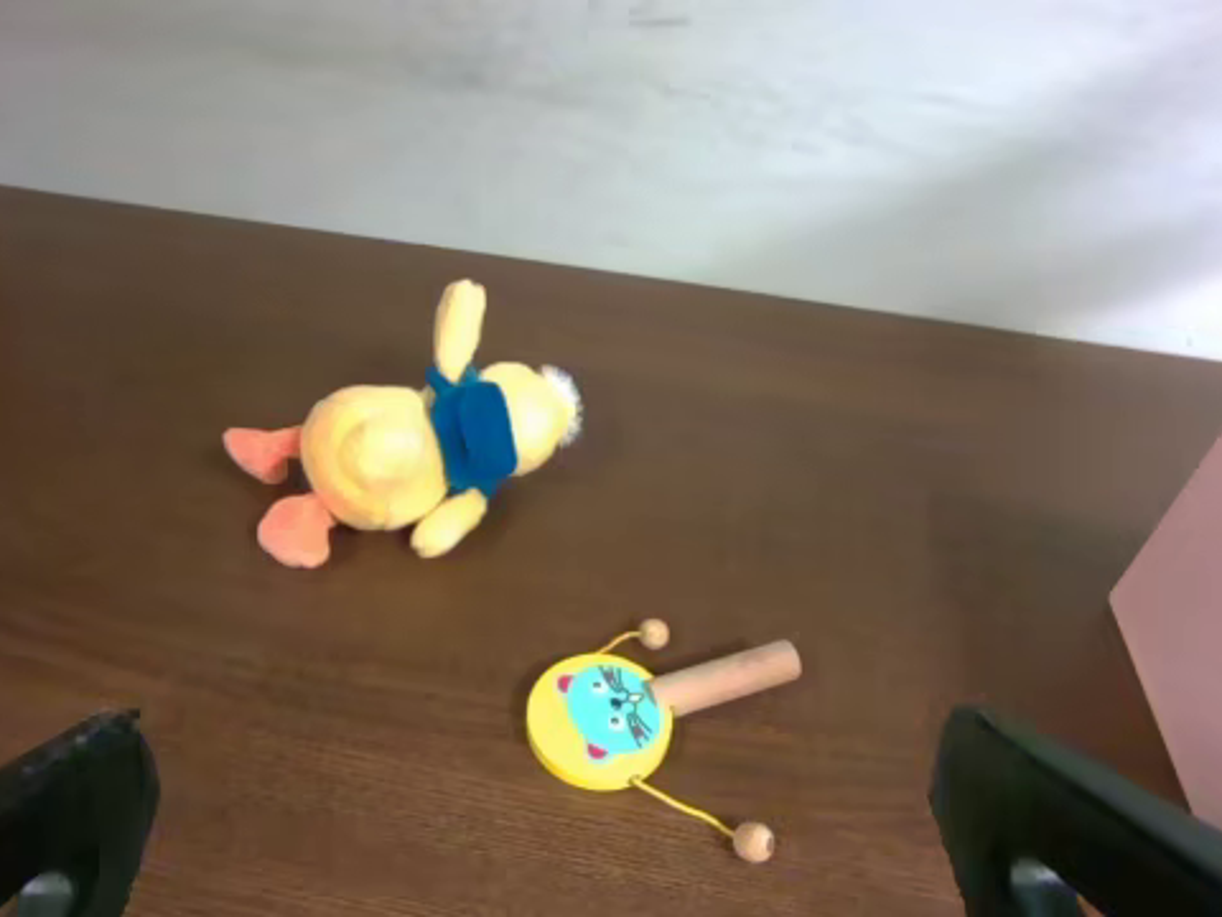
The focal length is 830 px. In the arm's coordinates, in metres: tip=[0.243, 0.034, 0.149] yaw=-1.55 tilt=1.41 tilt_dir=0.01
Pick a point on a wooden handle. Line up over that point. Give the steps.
Wooden handle: at (714, 683)
Going straight down, the gripper lands: below the image
Offset right in the image ~ 0.073 m
Offset up in the image ~ 0.136 m
Image right, in the arm's axes = (cos(yaw), sin(yaw)) = (cos(-1.55), sin(-1.55)) = (0.021, -1.000)
Image up, in the arm's axes = (-sin(yaw), cos(yaw)) = (1.000, 0.021)
Move = offset right * image right + offset up * image up = 0.073 * (0.021, -1.000) + 0.136 * (1.000, 0.021) = (0.138, -0.070) m
Goal = tip + move = (0.243, 0.034) + (0.138, -0.070) = (0.381, -0.036) m
Distance to move = sqrt(0.138**2 + (-0.070)**2) = 0.155 m
Lined up already (within 0.02 m)? 0.155 >= 0.02, so no
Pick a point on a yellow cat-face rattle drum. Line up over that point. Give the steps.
Yellow cat-face rattle drum: at (602, 709)
Going straight down, the gripper lands: below the image
Offset right in the image ~ 0.033 m
Offset up in the image ~ 0.122 m
Image right, in the arm's axes = (cos(yaw), sin(yaw)) = (cos(-1.55), sin(-1.55)) = (0.021, -1.000)
Image up, in the arm's axes = (-sin(yaw), cos(yaw)) = (1.000, 0.021)
Move = offset right * image right + offset up * image up = 0.033 * (0.021, -1.000) + 0.122 * (1.000, 0.021) = (0.123, -0.030) m
Goal = tip + move = (0.243, 0.034) + (0.123, -0.030) = (0.366, 0.004) m
Distance to move = sqrt(0.123**2 + (-0.030)**2) = 0.127 m
Lined up already (within 0.02 m)? 0.127 >= 0.02, so no
